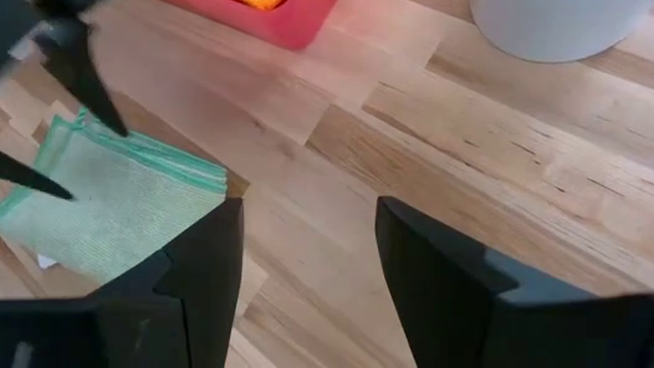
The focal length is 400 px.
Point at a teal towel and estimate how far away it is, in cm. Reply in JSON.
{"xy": [148, 188], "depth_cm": 32.7}
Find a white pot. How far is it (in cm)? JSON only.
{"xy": [548, 19], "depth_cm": 21.6}
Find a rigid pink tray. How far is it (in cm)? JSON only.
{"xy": [286, 26], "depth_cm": 28.3}
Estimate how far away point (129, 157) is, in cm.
34.1
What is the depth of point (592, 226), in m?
0.225
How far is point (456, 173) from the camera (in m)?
0.256
